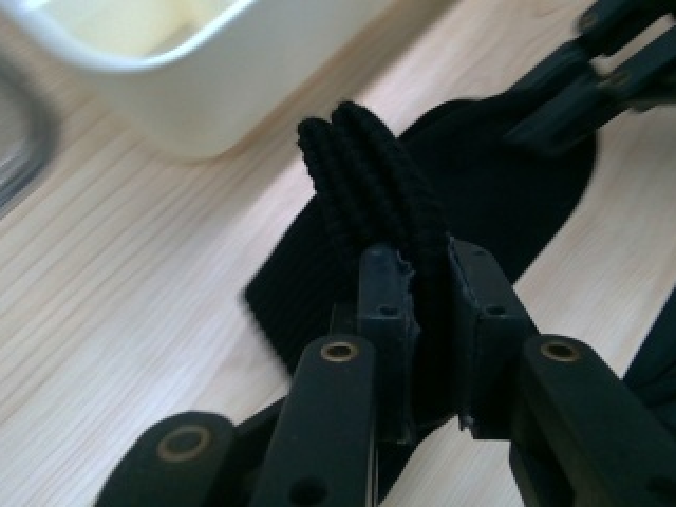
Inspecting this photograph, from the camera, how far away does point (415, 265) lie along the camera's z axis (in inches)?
3.79

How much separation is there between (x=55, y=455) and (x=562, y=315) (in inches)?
8.25

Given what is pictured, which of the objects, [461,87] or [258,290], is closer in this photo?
[258,290]

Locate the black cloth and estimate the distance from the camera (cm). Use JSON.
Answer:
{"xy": [478, 201], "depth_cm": 19.2}

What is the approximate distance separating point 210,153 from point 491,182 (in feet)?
0.391

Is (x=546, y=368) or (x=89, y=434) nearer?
(x=546, y=368)

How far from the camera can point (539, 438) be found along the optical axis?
66mm

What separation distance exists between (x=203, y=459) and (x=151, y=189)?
166 millimetres

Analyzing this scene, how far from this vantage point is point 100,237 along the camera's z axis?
0.640 feet

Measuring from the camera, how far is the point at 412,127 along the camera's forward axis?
21.1cm

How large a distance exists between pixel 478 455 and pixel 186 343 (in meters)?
0.126

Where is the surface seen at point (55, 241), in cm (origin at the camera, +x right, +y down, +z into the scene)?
(-11.3, -0.5, 19.4)

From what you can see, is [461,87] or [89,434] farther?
[461,87]

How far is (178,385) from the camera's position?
7.20 inches

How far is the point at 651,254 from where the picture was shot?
0.679 ft

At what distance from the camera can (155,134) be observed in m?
0.180

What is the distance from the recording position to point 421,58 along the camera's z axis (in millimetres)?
225

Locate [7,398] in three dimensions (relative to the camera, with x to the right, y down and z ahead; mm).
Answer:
(-122, 54, 179)
